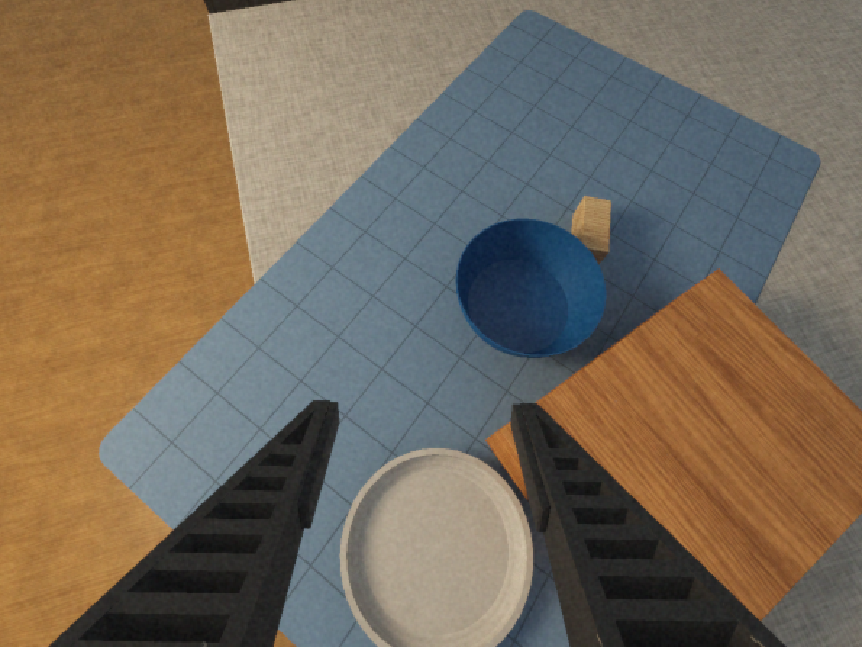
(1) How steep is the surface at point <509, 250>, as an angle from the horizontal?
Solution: Approximately 67°.
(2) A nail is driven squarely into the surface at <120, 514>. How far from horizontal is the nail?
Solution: Approximately 90°.
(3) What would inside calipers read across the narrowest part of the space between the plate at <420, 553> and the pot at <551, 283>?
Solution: Approximately 9 cm.
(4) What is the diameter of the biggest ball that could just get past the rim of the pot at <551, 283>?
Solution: Approximately 12 cm.
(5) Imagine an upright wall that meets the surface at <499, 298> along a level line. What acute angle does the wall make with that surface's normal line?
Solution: Approximately 0°.
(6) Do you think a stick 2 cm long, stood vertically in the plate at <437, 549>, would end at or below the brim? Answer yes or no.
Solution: No.
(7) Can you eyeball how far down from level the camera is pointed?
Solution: Approximately 70°.
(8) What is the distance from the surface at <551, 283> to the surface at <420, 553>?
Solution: Approximately 26 cm.
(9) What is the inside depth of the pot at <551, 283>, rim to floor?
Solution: Approximately 5 cm.
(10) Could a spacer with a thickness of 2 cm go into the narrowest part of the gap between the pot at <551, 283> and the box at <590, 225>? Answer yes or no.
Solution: No.
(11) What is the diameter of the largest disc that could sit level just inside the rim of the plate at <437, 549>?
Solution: Approximately 13 cm.
